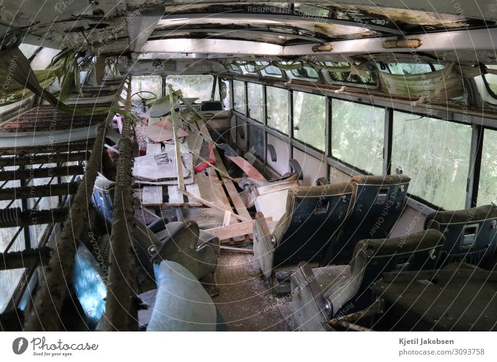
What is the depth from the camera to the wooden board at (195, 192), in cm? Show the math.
Edges: (192, 184), (195, 206)
True size across the line of sight ~ 28.1 cm
Size in the image = sqrt((195 - 192)**2 + (206 - 184)**2) = 22 px
Focal length ~ 410 px
Distance = focal length * true size / size in the image = 410 * 28.1 / 22 = 523.7 cm
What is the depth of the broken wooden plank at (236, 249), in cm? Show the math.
Edges: (219, 248), (253, 251)
True size across the line of sight ~ 35.5 cm
Size in the image = sqrt((253 - 219)**2 + (251 - 248)**2) = 34 px
Distance = focal length * true size / size in the image = 410 * 35.5 / 34 = 428.1 cm
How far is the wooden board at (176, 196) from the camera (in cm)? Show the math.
Edges: (175, 185), (175, 205)
True size across the line of sight ~ 24.2 cm
Size in the image = 205 - 185 = 20 px
Distance = focal length * true size / size in the image = 410 * 24.2 / 20 = 496.1 cm
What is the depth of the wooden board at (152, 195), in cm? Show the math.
Edges: (141, 195), (162, 195)
True size across the line of sight ~ 25.3 cm
Size in the image = 162 - 141 = 21 px
Distance = focal length * true size / size in the image = 410 * 25.3 / 21 = 494.0 cm
